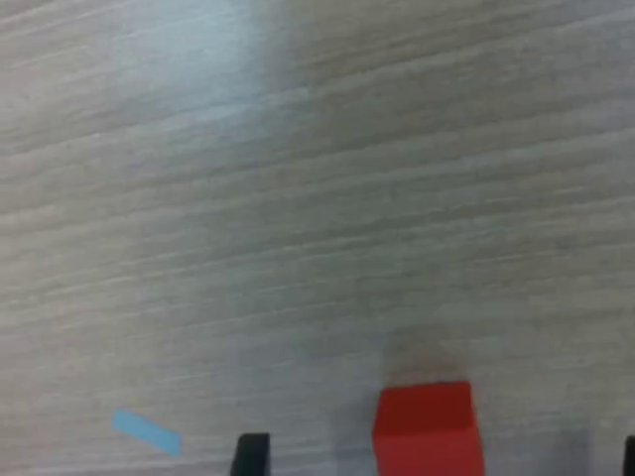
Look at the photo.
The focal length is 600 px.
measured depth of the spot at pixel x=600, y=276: 0.157 m.
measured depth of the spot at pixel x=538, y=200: 0.155 m.
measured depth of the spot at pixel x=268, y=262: 0.173 m.
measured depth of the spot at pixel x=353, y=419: 0.180 m.
